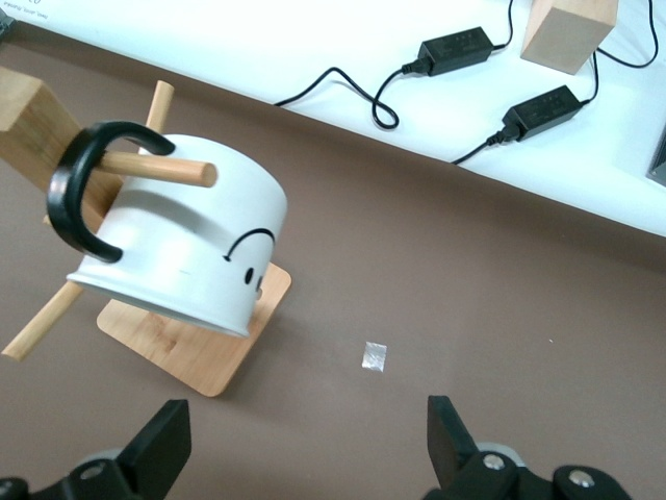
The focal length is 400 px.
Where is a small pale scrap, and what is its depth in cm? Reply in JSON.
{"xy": [376, 351], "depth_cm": 46.0}
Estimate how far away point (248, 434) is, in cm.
41.9
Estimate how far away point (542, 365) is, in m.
0.472
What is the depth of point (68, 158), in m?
0.157
